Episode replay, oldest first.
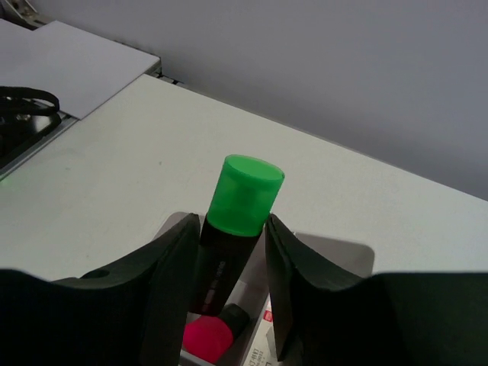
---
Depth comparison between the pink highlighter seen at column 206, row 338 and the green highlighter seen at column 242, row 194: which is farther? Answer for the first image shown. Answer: the pink highlighter
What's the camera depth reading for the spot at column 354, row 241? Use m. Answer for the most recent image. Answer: ~0.185 m
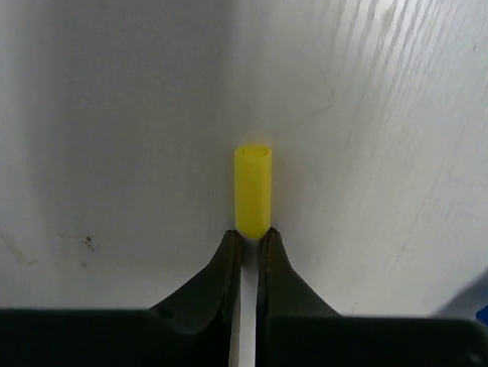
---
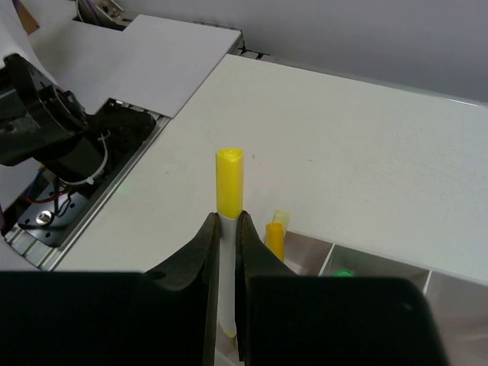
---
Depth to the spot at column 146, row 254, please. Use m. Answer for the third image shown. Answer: ~0.310 m
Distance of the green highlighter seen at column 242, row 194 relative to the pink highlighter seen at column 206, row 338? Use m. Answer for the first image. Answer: ~0.098 m
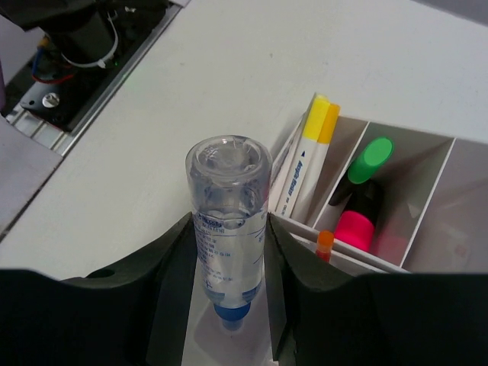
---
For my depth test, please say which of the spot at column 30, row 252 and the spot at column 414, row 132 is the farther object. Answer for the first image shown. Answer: the spot at column 414, row 132
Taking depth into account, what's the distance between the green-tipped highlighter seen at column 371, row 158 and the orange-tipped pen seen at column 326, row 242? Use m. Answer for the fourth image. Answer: ~0.063 m
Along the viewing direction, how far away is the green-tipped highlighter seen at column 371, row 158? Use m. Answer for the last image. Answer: ~0.192 m
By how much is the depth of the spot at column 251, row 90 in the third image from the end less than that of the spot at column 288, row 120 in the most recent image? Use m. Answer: 0.201 m
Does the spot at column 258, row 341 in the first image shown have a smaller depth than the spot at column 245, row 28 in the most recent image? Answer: yes
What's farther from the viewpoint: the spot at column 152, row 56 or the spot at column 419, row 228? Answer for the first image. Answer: the spot at column 152, row 56
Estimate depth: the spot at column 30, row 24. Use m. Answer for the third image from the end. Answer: ~0.116 m
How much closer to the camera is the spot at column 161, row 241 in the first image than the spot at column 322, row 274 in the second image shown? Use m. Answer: 0.052 m
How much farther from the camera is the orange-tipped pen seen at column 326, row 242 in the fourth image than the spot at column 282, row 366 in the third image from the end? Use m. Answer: 0.150 m
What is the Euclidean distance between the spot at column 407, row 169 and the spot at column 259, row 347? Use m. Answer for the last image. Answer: ~0.192 m
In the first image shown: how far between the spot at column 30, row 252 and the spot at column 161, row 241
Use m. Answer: ~0.253 m
